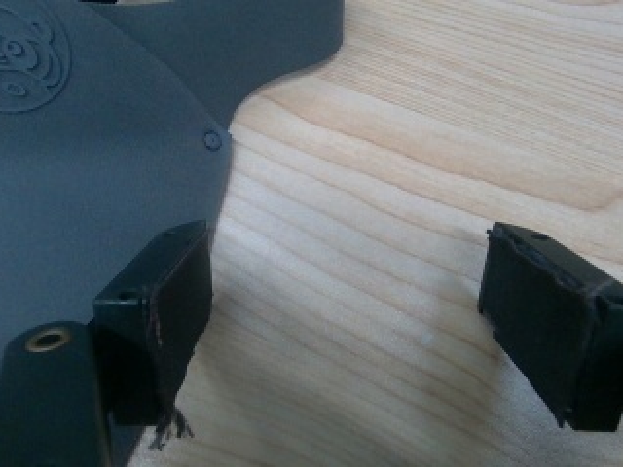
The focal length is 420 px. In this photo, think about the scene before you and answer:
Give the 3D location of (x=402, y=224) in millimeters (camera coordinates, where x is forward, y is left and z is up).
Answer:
(118, -25, 2)

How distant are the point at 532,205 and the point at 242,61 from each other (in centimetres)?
9.5

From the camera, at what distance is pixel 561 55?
0.495 feet

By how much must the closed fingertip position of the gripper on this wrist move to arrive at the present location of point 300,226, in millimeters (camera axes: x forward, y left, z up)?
(5, 10, 8)

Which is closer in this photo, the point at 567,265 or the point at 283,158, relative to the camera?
the point at 567,265

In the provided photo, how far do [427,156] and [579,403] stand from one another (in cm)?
8.0

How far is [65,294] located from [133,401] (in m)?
0.035

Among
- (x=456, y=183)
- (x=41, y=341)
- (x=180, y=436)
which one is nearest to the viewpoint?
(x=41, y=341)

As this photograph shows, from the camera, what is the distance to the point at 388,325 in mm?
105

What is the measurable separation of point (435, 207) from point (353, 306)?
3.8cm

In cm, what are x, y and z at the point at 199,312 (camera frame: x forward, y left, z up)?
(8.6, 2.3, -1.6)

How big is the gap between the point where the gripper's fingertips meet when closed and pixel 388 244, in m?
0.014

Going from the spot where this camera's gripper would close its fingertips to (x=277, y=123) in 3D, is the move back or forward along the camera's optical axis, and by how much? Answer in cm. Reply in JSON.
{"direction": "forward", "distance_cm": 2.3}

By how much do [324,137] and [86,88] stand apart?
0.067m

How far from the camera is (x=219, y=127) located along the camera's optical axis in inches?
5.00

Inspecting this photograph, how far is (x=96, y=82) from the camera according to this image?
9.6 cm

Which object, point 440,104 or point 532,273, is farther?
point 440,104

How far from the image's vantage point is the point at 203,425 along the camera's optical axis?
0.308 feet

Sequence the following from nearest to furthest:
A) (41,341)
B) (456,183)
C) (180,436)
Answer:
1. (41,341)
2. (180,436)
3. (456,183)

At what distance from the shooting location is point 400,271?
112 mm

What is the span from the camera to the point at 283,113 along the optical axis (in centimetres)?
13.8

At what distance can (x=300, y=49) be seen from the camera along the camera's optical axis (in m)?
0.138

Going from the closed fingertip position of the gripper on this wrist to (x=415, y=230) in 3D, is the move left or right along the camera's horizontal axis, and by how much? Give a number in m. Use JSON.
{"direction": "right", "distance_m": 0.022}

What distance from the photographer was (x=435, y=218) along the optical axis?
0.390ft

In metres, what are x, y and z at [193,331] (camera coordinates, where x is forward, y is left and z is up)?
(0.081, 0.023, -0.019)

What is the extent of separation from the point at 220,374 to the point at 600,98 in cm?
14.7

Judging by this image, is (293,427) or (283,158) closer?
(293,427)
